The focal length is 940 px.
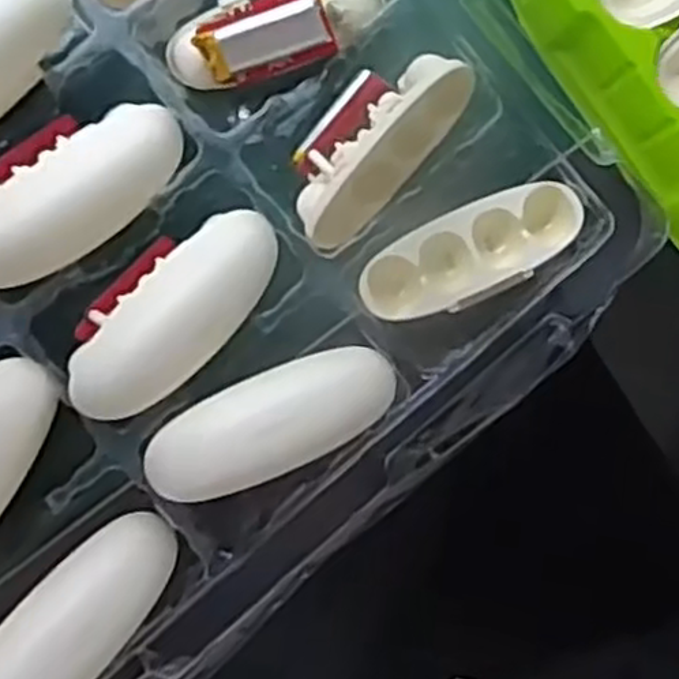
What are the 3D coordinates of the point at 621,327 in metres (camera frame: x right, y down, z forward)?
(0.349, -0.016, 1.130)

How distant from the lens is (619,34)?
0.25m

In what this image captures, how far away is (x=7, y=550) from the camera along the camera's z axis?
27.3 centimetres

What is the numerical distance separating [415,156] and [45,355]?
0.11m

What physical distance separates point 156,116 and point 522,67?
4.18 inches

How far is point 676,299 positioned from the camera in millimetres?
1100

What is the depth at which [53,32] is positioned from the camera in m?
0.26

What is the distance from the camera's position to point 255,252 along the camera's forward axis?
0.864 ft

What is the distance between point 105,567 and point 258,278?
0.278 ft

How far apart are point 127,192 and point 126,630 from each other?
4.59 inches

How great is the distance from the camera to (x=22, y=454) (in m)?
0.27

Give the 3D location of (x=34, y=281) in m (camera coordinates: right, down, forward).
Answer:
(-0.079, -0.017, 0.260)

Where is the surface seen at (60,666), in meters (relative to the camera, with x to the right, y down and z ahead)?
(-0.067, 0.080, 0.257)

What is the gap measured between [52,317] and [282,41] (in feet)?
0.32

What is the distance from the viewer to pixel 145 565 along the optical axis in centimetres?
27.1

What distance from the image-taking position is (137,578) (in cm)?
26.9

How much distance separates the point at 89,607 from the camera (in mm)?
261

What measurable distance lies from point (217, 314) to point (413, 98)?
0.08 m
